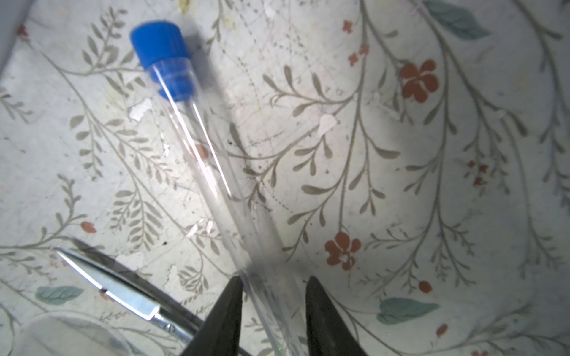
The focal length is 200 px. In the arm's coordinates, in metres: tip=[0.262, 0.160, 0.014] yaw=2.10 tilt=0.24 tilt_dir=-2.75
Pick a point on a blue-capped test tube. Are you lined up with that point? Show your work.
Blue-capped test tube: pixel (272, 288)
Going straight down, the gripper lands at: (271, 279)
Offset right in the image ≈ 0.000 m
Offset up in the image ≈ -0.006 m
Image right, in the arm's axes = (cos(yaw), sin(yaw)) = (cos(2.10), sin(2.10)) = (-0.505, 0.863)
Image up, in the arm's axes = (-sin(yaw), cos(yaw)) = (-0.863, -0.505)
Move = offset right · image right + offset up · image up = 0.000 · (-0.505, 0.863) + (-0.006) · (-0.863, -0.505) = (0.005, 0.003) m
Target = tip + move = (0.262, 0.160) + (0.005, 0.003) = (0.267, 0.163) m
Distance to move = √(0.005² + 0.003²) = 0.006 m
Lined up (within 0.02 m)? 0.006 < 0.02, so yes
